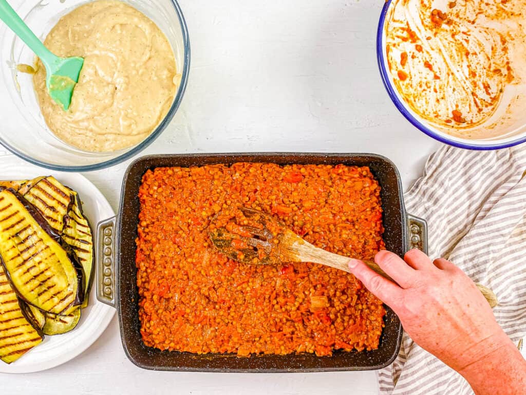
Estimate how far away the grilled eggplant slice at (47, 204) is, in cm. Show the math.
Edges: (21, 186), (63, 230)
Actual size ≈ 7.1 cm
Apparent size = √((63 - 21)² + (230 - 186)²) = 61 px
Focal length ≈ 570 px
Depth = focal length · actual size / apparent size = 570 · 7.1 / 61 = 66.3 cm
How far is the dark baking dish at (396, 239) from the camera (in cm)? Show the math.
Edges: (96, 252), (427, 252)
Actual size ≈ 39.1 cm
Apparent size = 427 - 96 = 331 px
Depth = focal length · actual size / apparent size = 570 · 39.1 / 331 = 67.3 cm
